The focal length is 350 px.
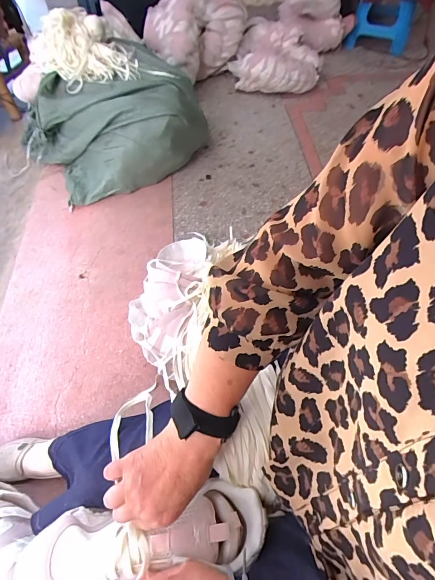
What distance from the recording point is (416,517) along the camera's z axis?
171mm

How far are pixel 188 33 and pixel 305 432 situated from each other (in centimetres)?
177.7

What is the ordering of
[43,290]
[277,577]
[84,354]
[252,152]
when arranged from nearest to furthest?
1. [277,577]
2. [84,354]
3. [43,290]
4. [252,152]

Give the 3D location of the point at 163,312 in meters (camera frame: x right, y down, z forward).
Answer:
(-0.131, 0.056, 0.842)

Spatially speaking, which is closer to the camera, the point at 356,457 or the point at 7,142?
the point at 356,457

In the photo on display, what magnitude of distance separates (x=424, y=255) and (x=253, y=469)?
0.320 m

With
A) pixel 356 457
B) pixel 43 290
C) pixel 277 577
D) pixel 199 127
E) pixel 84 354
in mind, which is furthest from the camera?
pixel 199 127

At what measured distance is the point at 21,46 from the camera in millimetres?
1592

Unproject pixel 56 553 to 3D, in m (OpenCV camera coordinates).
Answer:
(-0.161, 0.264, 0.345)

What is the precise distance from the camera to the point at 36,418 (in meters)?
0.835

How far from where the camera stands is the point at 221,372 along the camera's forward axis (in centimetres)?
29.8

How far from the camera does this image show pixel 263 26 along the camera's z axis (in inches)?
72.80

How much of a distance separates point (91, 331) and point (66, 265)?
0.271m

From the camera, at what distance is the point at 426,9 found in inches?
79.95

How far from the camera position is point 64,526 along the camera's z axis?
365mm

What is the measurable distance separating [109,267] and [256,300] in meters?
0.902

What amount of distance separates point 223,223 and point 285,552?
3.247 ft

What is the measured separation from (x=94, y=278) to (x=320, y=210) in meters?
0.949

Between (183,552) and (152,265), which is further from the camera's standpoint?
(152,265)

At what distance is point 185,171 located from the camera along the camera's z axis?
1.348 m

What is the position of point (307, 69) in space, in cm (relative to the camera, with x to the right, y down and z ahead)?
(42.6, -104.4, 163.4)

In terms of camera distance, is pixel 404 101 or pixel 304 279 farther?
pixel 304 279

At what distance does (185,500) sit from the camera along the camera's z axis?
32.3 centimetres
